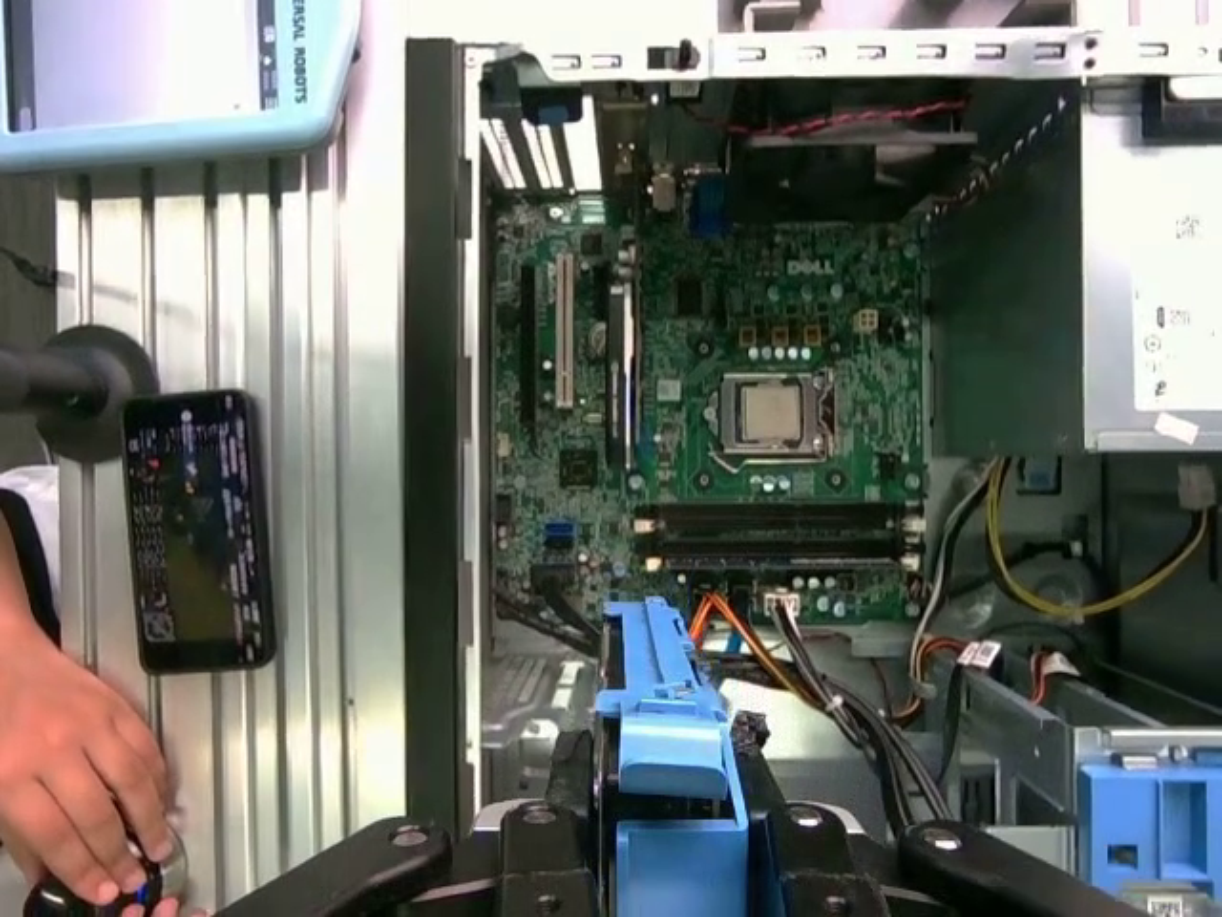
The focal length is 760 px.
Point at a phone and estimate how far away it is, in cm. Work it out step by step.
Position in the image: (193, 457)
Endpoints: (187, 395), (210, 671)
Size in pixels = sqrt((210 - 187)^2 + (671 - 395)^2) = 277 px
Actual size: about 16.4 cm
Depth = focal length * actual size / size in pixels = 760 * 16.4 / 277 = 45.0 cm
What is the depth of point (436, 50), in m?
0.278
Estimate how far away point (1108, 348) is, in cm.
28.6
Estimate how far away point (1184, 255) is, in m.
0.285
